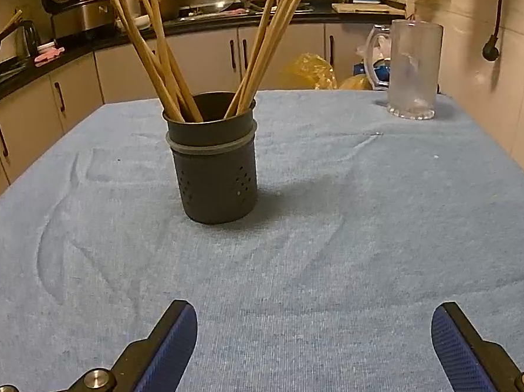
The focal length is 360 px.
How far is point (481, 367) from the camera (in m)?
0.076
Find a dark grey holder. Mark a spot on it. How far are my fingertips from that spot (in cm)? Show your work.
Where the fingertips would meet: at (316, 308), depth ~ 12.9 cm
Dark grey holder: at (214, 154), depth ~ 27.3 cm
Ahead = object depth - fingertip depth = 27.3 - 12.9 = 14.4 cm
Right of the fingertips ~ -7.9 cm
Down from the fingertips ~ -8.0 cm
Distance = sqrt(ahead**2 + right**2 + down**2) = sqrt(14.4**2 + (-7.9)**2 + (-8.0)**2) = 18.3 cm
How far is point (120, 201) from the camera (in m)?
0.346
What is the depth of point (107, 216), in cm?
32.4
